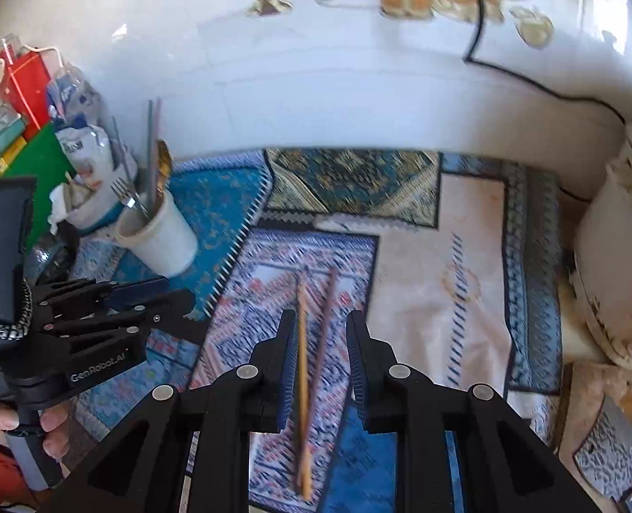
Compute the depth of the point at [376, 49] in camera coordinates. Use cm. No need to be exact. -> I'd say 23 cm.
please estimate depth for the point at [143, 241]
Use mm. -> It's roughly 277 mm from the lens.
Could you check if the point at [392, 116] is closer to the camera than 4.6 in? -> No.
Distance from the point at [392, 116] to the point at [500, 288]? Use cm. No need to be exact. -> I'd say 24 cm.
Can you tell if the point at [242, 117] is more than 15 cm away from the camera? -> Yes.
